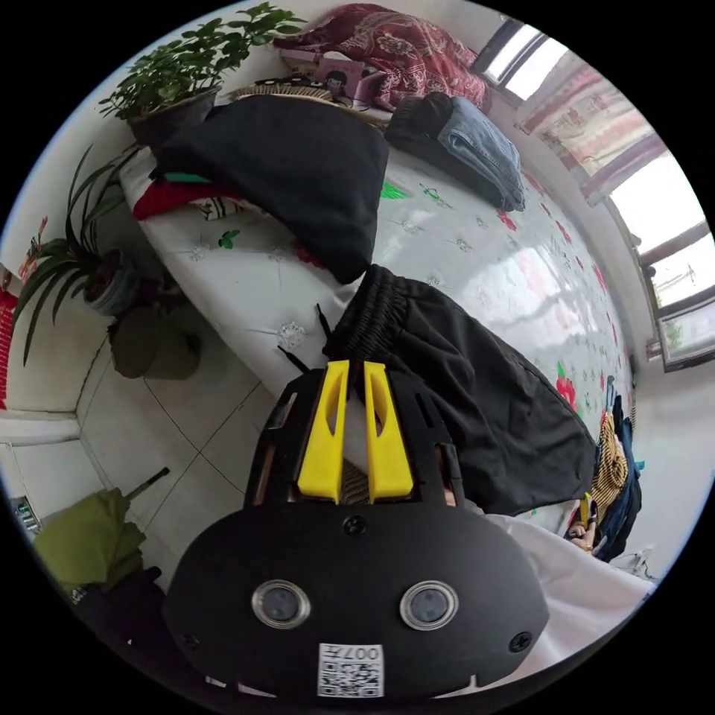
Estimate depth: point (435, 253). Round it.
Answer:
25 centimeters from the camera.
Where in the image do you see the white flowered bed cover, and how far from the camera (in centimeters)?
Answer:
(477, 246), 29 centimeters
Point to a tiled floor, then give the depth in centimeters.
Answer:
(179, 432), 60 centimeters
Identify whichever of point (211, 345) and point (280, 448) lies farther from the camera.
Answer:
I think point (211, 345).
